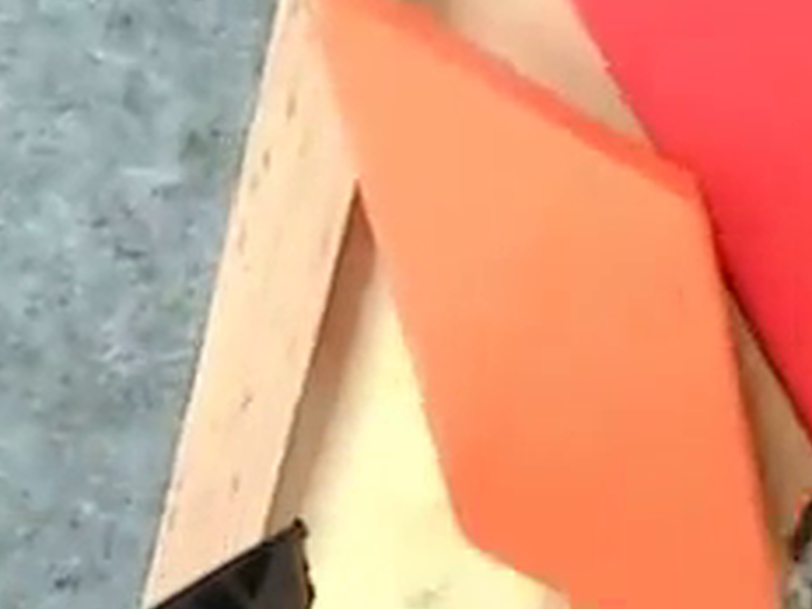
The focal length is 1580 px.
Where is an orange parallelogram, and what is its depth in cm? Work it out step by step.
Position in the image: (561, 330)
Endpoints: (415, 369), (721, 280)
Span in the image = √((721 − 415)² + (369 − 280)²) = 319 px
Real span ≈ 2.6 cm
Depth = focal length × real span / span in the image = 1580 × 2.6 / 319 = 12.9 cm
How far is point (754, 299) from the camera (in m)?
0.13
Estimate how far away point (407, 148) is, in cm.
12.4
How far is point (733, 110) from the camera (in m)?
0.12
